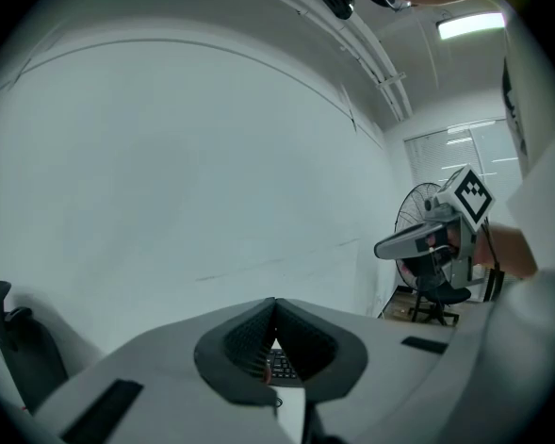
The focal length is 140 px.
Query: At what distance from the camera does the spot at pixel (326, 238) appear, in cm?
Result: 69 centimetres
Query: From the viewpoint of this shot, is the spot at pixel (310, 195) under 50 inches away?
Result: yes
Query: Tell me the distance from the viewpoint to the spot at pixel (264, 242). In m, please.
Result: 0.49 metres
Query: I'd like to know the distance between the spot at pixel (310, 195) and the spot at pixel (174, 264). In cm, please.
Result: 57 centimetres
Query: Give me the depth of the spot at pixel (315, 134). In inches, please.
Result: 27 inches
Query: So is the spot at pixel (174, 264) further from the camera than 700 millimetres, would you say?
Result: no
